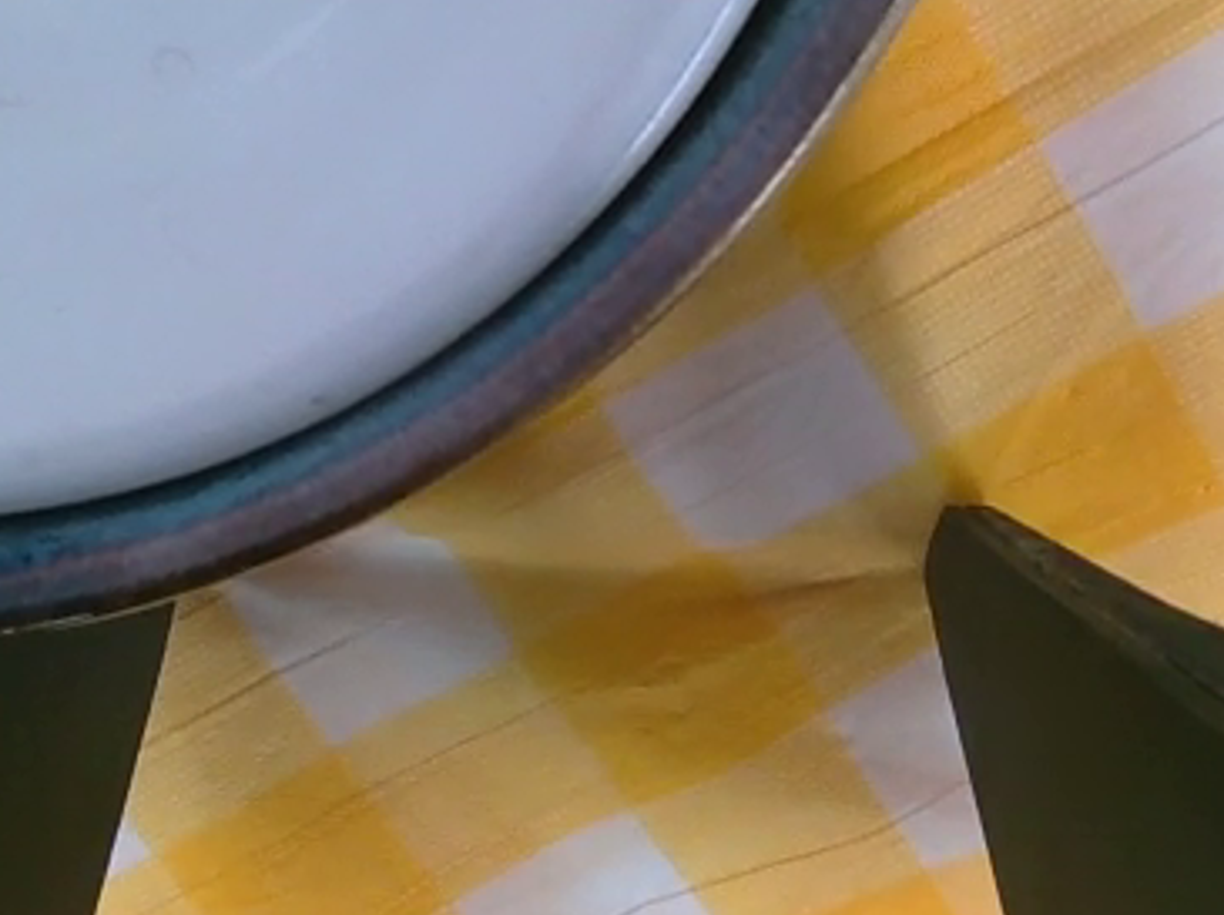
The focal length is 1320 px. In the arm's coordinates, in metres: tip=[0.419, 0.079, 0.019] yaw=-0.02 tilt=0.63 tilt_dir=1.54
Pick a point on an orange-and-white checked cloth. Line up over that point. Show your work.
Orange-and-white checked cloth: at (1212, 246)
Where the gripper would land: (547, 535)
Gap right in the image ≈ 0.071 m
Gap up in the image ≈ 0.033 m
Image right, in the arm's axes = (cos(yaw), sin(yaw)) = (cos(-0.02), sin(-0.02)) = (1.000, -0.020)
Image up, in the arm's axes = (-sin(yaw), cos(yaw)) = (0.020, 1.000)
Move = gap right * image right + gap up * image up = 0.071 * (1.000, -0.020) + 0.033 * (0.020, 1.000) = (0.072, 0.032) m
Target = tip + move = (0.419, 0.079) + (0.072, 0.032) = (0.491, 0.111) m
Distance to move = sqrt(0.072^2 + 0.032^2) = 0.079 m
Already lined up (within 0.02 m)? 0.079 >= 0.02, so no
